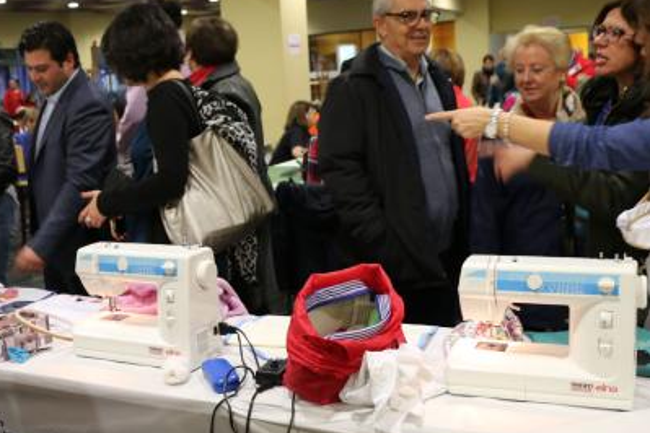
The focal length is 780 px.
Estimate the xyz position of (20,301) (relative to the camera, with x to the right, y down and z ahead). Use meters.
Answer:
(-0.86, 0.24, 2.16)

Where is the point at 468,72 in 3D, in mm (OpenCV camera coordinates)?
(2442, -2471, 13576)

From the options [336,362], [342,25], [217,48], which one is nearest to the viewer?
[336,362]

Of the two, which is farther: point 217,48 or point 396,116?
point 217,48

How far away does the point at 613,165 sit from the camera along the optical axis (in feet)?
5.25

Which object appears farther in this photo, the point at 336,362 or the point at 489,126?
the point at 489,126

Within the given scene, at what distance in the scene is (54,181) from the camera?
8.03 feet

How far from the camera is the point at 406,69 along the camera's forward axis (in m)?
2.38

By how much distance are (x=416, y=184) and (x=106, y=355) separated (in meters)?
1.00

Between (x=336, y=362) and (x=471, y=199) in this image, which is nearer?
(x=336, y=362)

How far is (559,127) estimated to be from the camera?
1.67 m

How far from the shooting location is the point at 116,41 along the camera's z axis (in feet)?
6.99

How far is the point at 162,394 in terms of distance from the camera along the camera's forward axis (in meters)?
1.55

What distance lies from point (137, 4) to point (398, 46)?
0.78 m

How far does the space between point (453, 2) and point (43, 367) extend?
1186 cm

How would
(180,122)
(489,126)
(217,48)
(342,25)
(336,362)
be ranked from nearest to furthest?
1. (336,362)
2. (489,126)
3. (180,122)
4. (217,48)
5. (342,25)

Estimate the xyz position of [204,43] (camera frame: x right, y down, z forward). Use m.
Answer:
(-0.42, -0.61, 2.70)

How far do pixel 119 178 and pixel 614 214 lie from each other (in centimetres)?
131

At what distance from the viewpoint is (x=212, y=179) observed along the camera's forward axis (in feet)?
7.10

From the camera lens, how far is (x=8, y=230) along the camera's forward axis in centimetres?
324

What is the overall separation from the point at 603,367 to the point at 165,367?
0.84 metres

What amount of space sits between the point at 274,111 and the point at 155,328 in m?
5.14

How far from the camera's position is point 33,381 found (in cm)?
167
